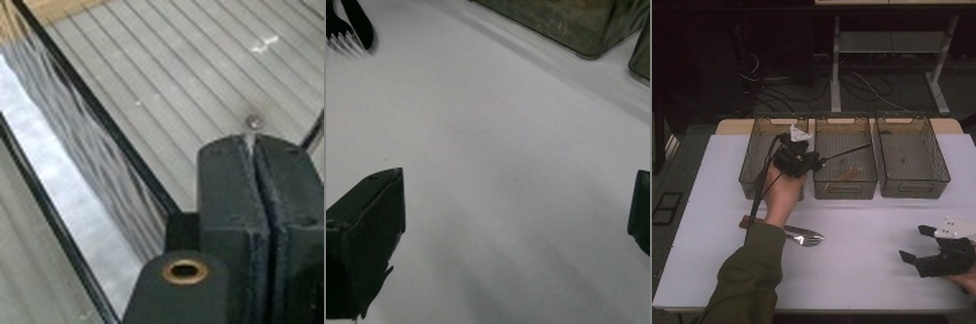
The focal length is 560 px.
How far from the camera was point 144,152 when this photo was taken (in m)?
0.24

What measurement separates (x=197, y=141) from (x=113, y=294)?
7.6 centimetres

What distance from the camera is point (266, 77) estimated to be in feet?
0.86

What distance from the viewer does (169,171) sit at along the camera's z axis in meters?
0.23

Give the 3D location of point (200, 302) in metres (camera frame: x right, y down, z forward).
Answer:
(0.005, 0.017, 0.067)

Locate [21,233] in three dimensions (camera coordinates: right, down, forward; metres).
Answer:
(-0.053, 0.027, 0.216)

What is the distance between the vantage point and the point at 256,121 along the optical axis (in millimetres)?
246

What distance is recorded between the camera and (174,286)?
7.0cm

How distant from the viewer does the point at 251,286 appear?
0.270 ft

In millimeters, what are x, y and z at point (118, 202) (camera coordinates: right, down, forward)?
(-15, 14, 195)

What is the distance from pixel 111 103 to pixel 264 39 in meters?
0.09

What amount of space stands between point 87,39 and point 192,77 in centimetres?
5.9

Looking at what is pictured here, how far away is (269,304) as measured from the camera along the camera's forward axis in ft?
0.27

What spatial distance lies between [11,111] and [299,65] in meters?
0.14

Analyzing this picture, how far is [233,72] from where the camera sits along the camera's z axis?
26.4 centimetres

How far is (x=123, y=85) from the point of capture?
26.3 cm
